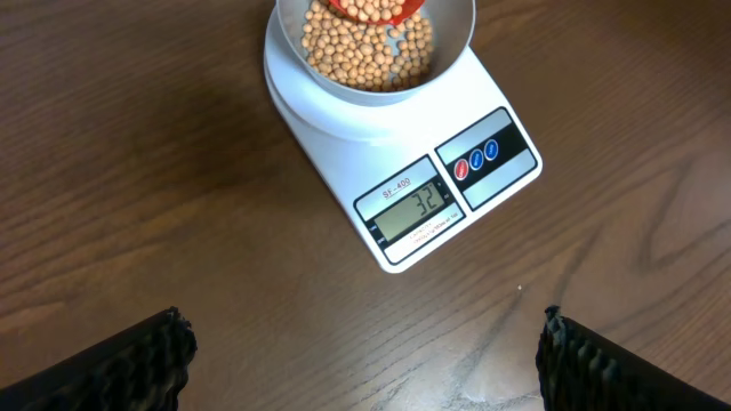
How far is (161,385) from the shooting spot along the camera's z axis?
0.283 ft

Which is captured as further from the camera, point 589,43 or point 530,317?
point 589,43

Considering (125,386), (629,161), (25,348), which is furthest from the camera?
(629,161)

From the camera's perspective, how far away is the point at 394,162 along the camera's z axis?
0.269 meters

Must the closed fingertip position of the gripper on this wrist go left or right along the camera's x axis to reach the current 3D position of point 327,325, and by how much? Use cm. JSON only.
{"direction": "left", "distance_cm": 2.9}

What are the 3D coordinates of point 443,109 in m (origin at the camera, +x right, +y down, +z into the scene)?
(0.056, -0.073, 0.278)

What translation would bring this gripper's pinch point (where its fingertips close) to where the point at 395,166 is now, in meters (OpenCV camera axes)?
(0.021, -0.063, 0.174)

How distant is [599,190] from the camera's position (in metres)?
0.308

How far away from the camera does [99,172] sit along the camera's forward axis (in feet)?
0.882

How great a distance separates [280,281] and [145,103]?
170 millimetres

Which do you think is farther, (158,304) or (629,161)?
(629,161)

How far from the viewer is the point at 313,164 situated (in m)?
0.270

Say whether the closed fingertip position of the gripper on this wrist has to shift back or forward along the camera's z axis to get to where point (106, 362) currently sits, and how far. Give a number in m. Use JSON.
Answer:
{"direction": "back", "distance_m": 0.026}

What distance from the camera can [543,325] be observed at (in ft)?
0.950

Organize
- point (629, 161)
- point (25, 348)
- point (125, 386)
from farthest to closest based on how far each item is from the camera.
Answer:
point (629, 161)
point (25, 348)
point (125, 386)

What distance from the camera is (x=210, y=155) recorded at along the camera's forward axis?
0.279 meters

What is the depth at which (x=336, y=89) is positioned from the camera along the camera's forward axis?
220mm

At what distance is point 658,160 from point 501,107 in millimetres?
156

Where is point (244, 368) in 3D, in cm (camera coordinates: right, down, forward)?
(-8.7, 11.4, 25.9)

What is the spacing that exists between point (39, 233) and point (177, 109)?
12.9 centimetres

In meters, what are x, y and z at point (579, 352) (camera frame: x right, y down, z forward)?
(0.047, 0.033, 0.082)

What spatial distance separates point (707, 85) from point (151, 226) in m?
0.488

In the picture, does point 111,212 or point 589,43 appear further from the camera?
point 589,43

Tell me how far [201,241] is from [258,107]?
0.361 ft

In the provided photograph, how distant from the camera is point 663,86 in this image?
0.330m

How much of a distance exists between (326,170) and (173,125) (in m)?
0.125

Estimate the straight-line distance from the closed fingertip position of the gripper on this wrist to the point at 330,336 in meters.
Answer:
0.185
